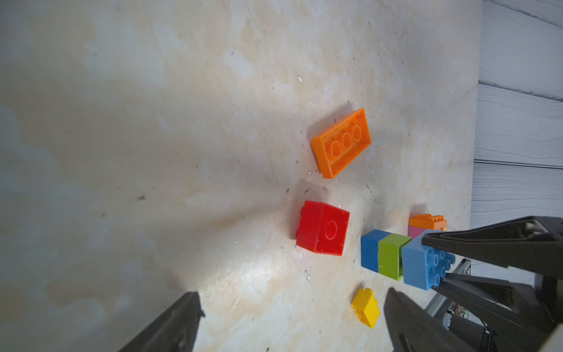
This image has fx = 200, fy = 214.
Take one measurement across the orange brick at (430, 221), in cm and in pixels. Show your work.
True size ≈ 5.8 cm
Edges: (409, 219), (447, 224)
Size in pixels = √((447 - 409)² + (224 - 219)²) = 38 px
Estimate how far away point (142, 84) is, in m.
0.086
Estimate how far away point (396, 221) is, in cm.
25.6
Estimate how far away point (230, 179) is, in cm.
11.3
